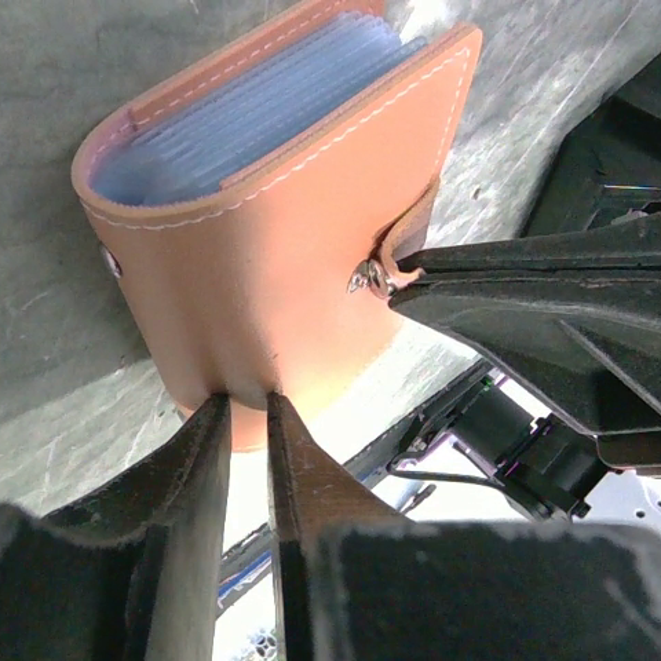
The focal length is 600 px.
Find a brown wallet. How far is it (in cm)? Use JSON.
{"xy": [255, 269], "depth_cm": 10.3}
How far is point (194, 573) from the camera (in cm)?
8.8
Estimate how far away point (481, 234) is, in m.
0.287
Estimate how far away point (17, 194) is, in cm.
9.2
